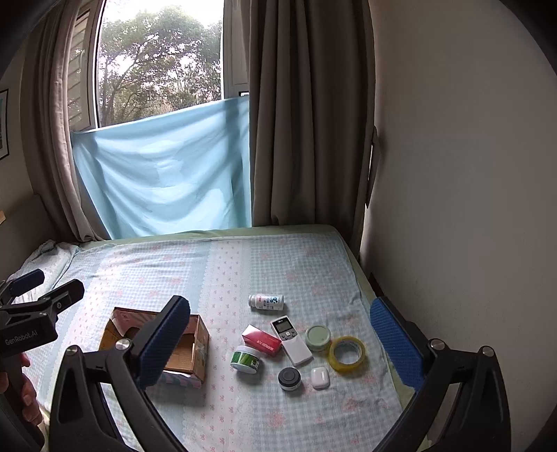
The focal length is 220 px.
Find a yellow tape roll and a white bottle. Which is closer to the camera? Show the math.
Yellow tape roll: at (347, 341), depth: about 52.5 cm
White bottle: at (260, 301), depth: about 64.8 cm
Comparison: 52.5 < 64.8
Closer to the camera: yellow tape roll
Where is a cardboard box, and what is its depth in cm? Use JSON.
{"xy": [184, 360], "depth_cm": 49.0}
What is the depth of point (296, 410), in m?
0.391
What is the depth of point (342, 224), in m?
1.076
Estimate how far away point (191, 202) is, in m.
1.201
